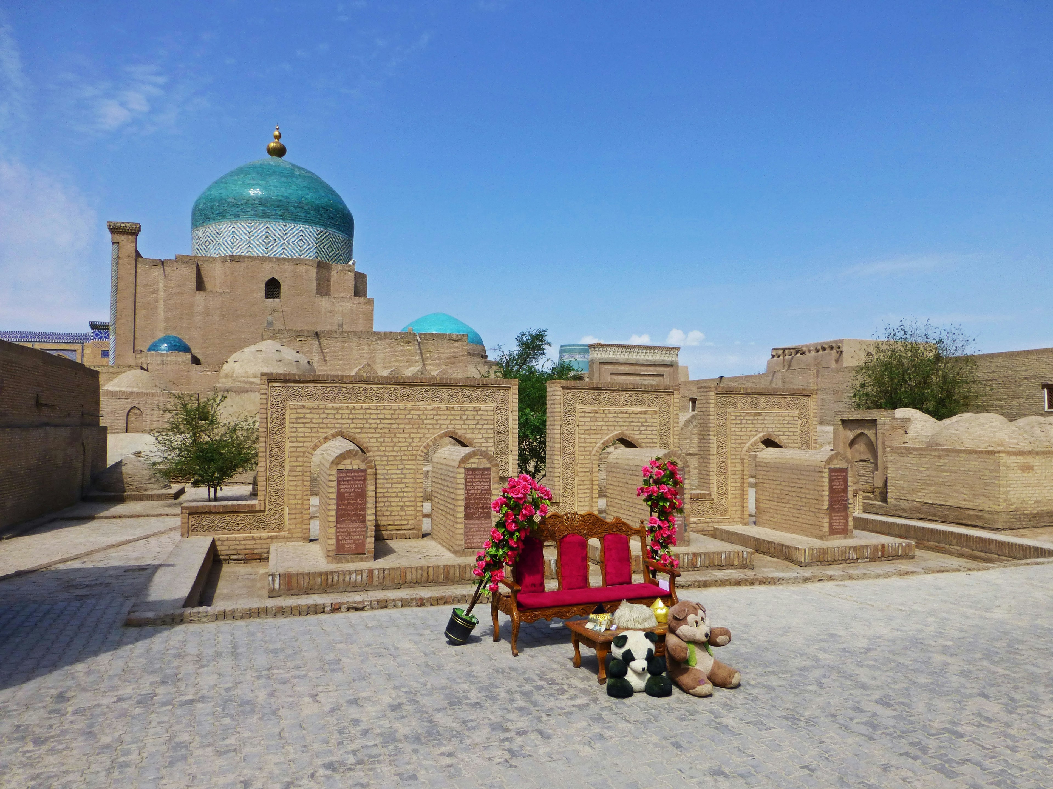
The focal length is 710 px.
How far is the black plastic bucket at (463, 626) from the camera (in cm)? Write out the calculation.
Opposite edges: (465, 613), (449, 643)
True span ≈ 28.1 cm
Span in pixels = √((465 − 449)² + (643 − 613)²) = 34 px
Depth = focal length × true span ÷ span in pixels = 710 × 28.1 ÷ 34 = 586.8 cm
